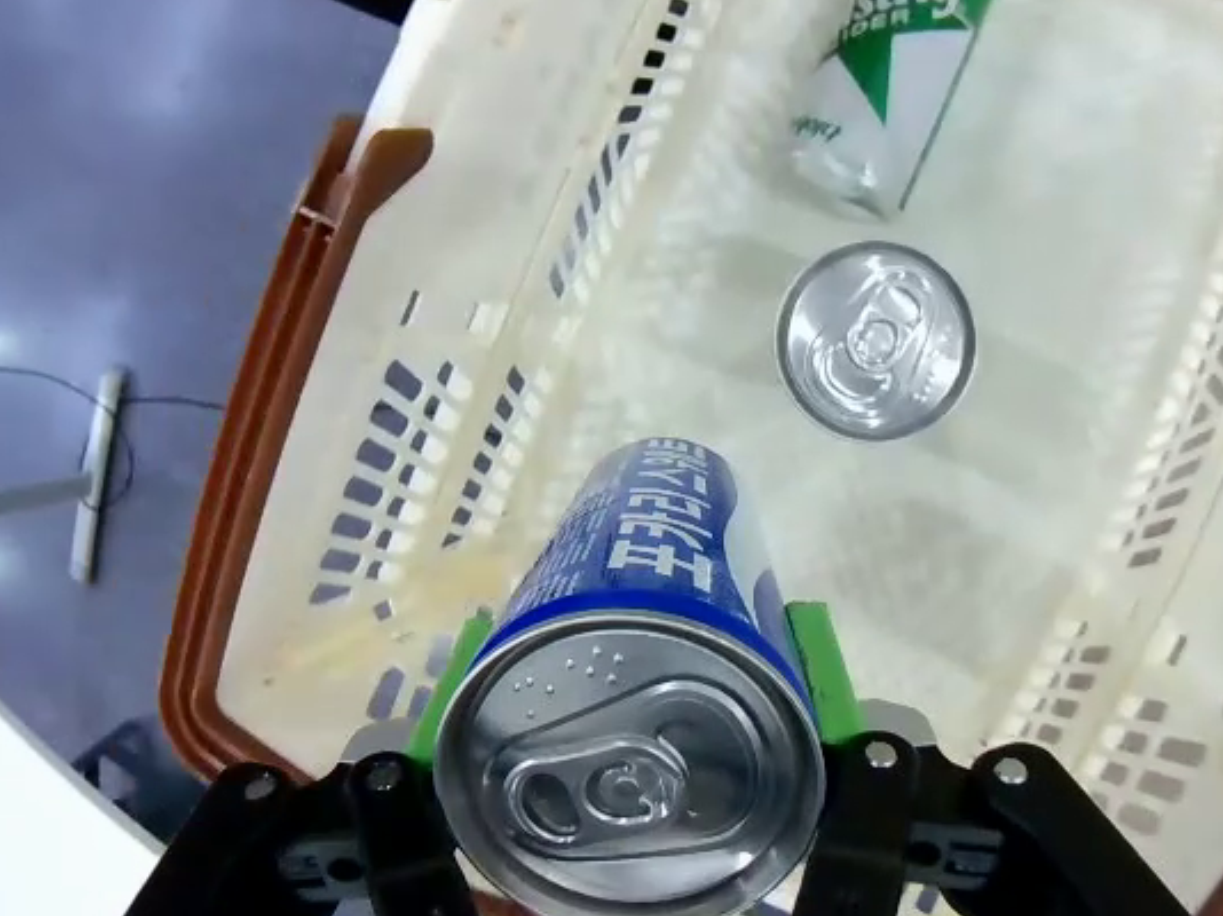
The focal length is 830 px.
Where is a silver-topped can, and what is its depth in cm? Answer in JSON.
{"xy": [878, 340], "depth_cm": 20.3}
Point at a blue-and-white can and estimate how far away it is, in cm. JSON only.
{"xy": [637, 621], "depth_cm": 10.0}
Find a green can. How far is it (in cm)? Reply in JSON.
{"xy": [901, 19], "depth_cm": 26.6}
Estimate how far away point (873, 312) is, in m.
0.202
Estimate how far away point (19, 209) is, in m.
1.564
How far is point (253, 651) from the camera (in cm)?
19.1
